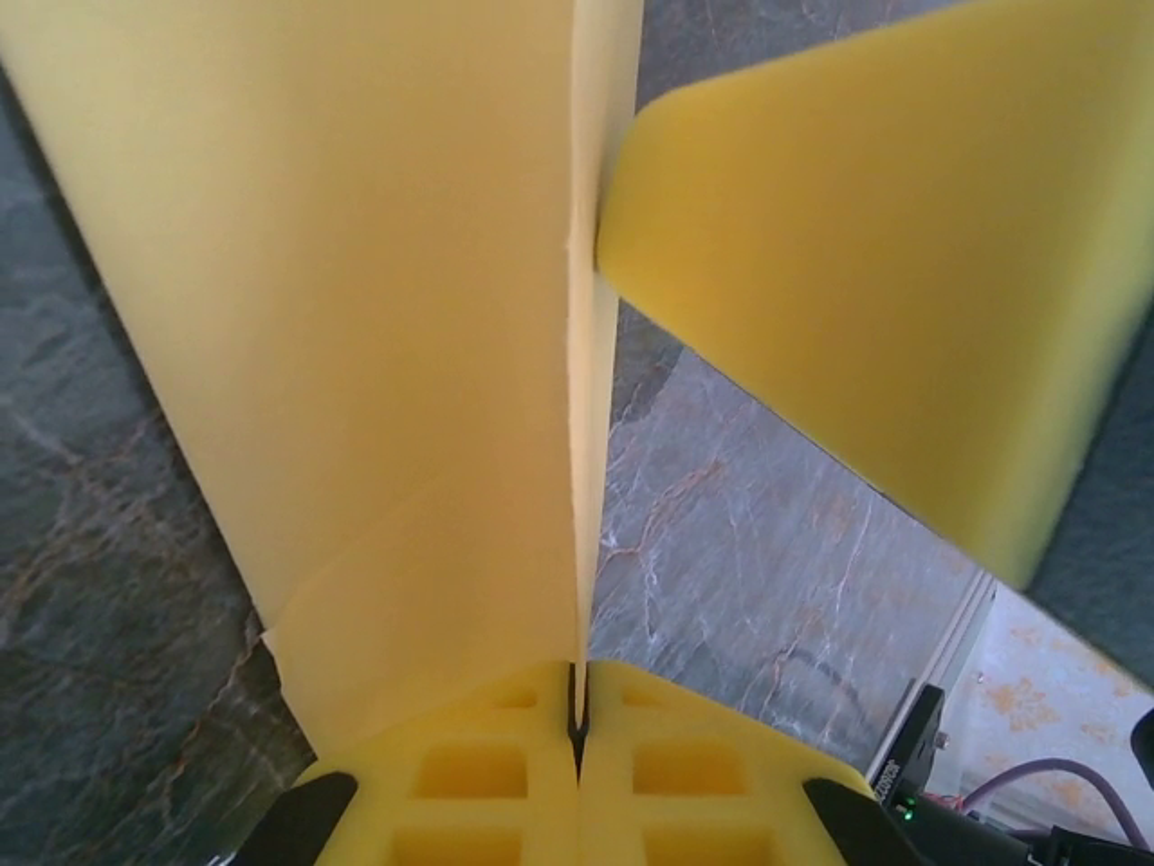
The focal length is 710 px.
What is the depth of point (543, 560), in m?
0.10
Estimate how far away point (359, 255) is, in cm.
7.0
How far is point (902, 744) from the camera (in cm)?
38.7
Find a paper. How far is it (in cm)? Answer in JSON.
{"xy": [397, 361], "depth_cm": 7.6}
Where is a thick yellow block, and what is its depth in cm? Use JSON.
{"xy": [902, 271], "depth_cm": 4.3}
